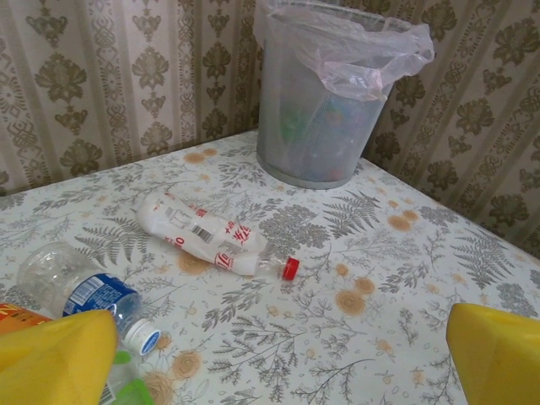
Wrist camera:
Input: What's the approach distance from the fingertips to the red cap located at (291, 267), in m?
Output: 0.289 metres from the fingertips.
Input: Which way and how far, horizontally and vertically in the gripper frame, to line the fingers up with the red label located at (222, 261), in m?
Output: The gripper should go 0.069 metres to the left and 0.185 metres down.
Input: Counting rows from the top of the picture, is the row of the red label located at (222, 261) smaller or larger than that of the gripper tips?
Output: The row number is smaller for the red label located at (222, 261).
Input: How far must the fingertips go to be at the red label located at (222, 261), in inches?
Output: Something like 13.7 inches.
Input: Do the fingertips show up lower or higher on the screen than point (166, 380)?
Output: The fingertips are higher in the 2D image.
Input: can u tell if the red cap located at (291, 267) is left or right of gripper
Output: Right, I think.
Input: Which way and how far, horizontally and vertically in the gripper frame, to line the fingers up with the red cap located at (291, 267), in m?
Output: To line the gripper up with the red cap located at (291, 267) in its own frame, it should move 0.022 metres to the right and 0.198 metres down.
